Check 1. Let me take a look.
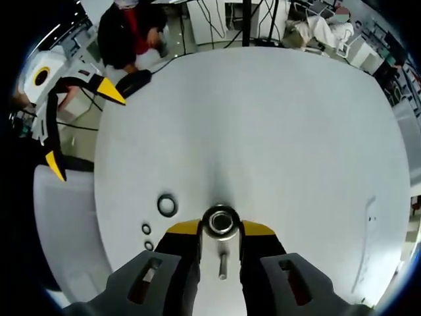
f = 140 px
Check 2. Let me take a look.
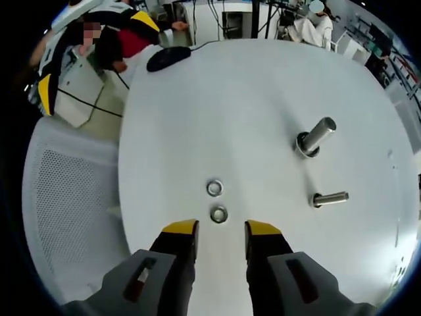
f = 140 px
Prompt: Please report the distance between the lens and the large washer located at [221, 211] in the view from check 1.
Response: 12.7 centimeters.

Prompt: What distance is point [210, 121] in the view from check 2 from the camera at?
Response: Around 18.3 centimeters.

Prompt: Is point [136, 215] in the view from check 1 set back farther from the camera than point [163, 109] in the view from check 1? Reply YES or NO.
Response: NO

